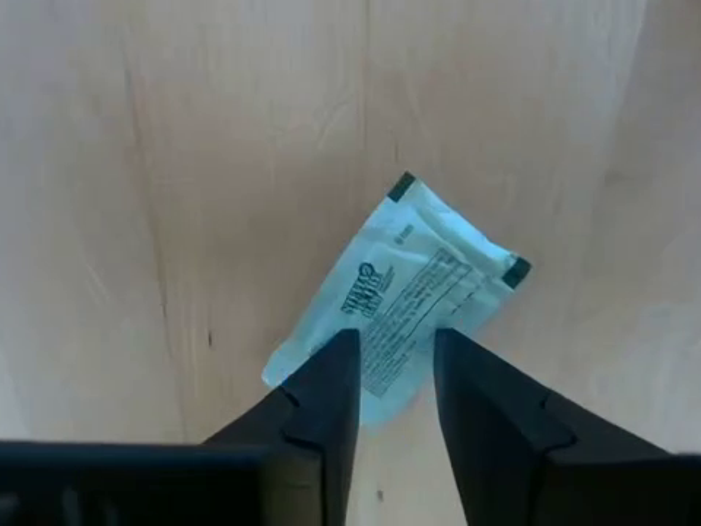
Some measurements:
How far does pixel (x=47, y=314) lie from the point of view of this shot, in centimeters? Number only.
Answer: 11.9
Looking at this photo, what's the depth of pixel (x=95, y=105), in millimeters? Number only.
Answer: 100
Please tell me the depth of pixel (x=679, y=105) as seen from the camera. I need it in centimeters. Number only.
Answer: 9.4
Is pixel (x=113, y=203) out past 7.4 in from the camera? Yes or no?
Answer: No.
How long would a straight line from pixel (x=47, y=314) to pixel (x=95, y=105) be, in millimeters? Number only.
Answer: 56
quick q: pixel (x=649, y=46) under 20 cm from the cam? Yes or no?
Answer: Yes.
